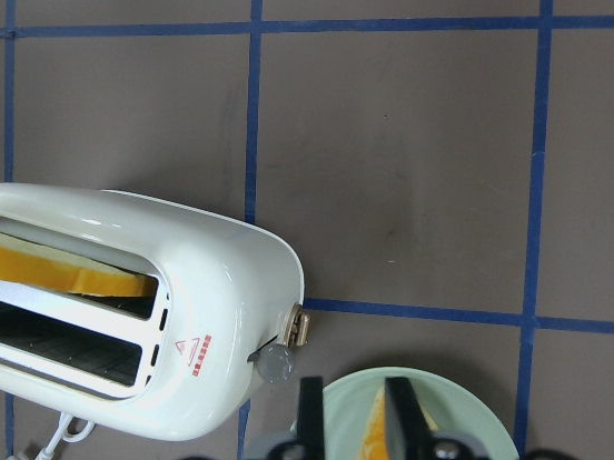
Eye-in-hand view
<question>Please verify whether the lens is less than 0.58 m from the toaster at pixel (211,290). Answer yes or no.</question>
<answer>Yes</answer>
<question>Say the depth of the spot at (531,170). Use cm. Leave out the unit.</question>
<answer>41.3</answer>
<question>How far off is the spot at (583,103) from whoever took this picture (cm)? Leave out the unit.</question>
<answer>40.2</answer>
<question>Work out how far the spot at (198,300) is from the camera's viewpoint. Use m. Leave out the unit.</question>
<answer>0.299</answer>
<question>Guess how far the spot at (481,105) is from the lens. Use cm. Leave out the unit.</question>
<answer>41.7</answer>
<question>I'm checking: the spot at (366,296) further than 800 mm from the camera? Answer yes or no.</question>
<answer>No</answer>
